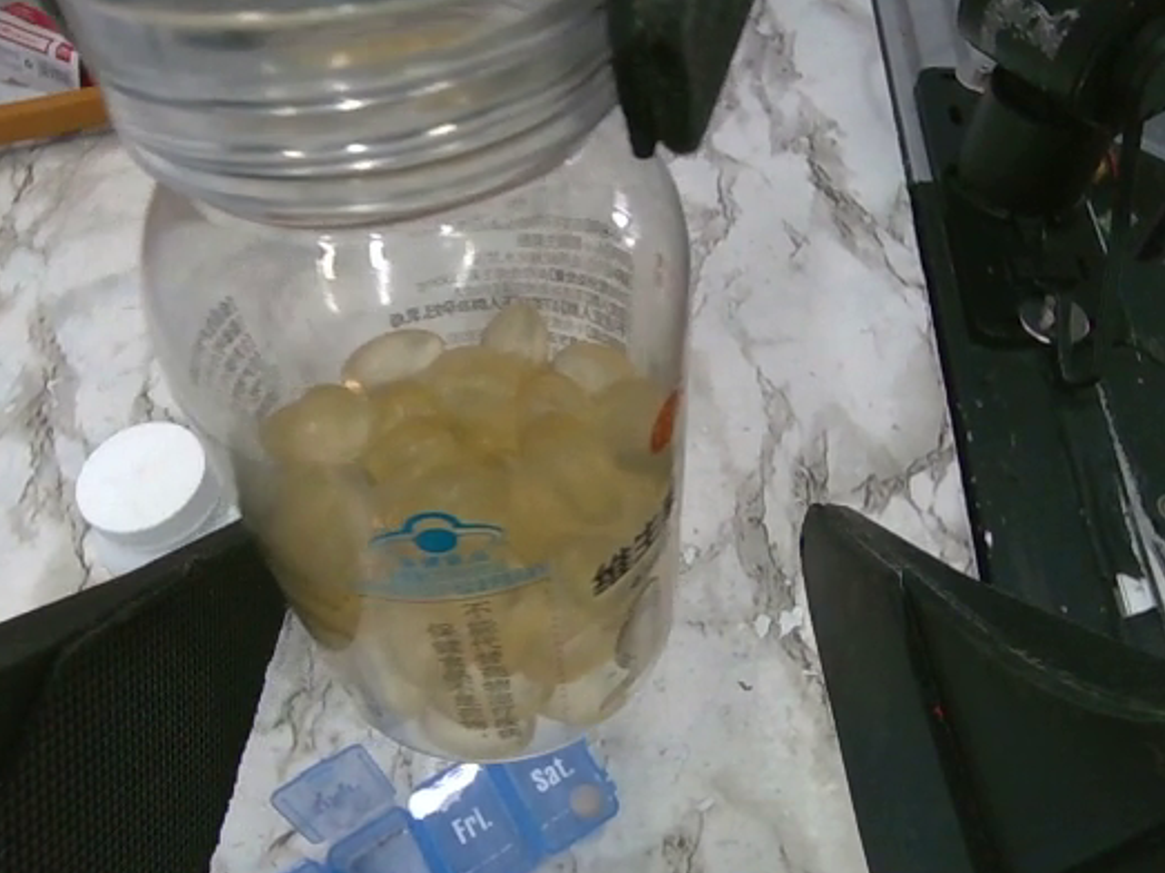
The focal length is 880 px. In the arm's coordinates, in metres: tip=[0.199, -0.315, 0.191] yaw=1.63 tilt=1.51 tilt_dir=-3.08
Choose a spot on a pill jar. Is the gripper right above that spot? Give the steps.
Pill jar: pixel (415, 261)
Spot straight below the gripper: (583, 770)
Offset right in the picture ≈ -0.003 m
Offset up in the picture ≈ -0.029 m (as if seen from straight overhead; perspective puts the point's pixel above the landing spot)
Picture right, in the arm's axes = (cos(yaw), sin(yaw)) = (cos(1.63), sin(1.63)) = (-0.059, 0.998)
Picture up, in the arm's axes = (-sin(yaw), cos(yaw)) = (-0.998, -0.059)
Move = offset right · picture right + offset up · picture up = -0.003 · (-0.059, 0.998) + (-0.029) · (-0.998, -0.059) = (0.029, -0.001) m
Target = tip + move = (0.199, -0.315) + (0.029, -0.001) = (0.228, -0.316) m
Length of the move = √(0.029² + (-0.001)²) = 0.029 m
Lined up (within 0.02 m)? 0.029 ≥ 0.02, so no
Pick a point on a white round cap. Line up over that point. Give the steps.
White round cap: pixel (148, 491)
Spot straight below the gripper: (583, 770)
Offset right in the picture ≈ -0.125 m
Offset up in the picture ≈ 0.064 m
Picture right, in the arm's axes = (cos(yaw), sin(yaw)) = (cos(1.63), sin(1.63)) = (-0.059, 0.998)
Picture up, in the arm's axes = (-sin(yaw), cos(yaw)) = (-0.998, -0.059)
Move = offset right · picture right + offset up · picture up = -0.125 · (-0.059, 0.998) + 0.064 · (-0.998, -0.059) = (-0.056, -0.129) m
Target = tip + move = (0.199, -0.315) + (-0.056, -0.129) = (0.143, -0.444) m
Length of the move = √((-0.056)² + (-0.129)²) = 0.141 m
Lined up to begin with (within 0.02 m)? 0.141 ≥ 0.02, so no
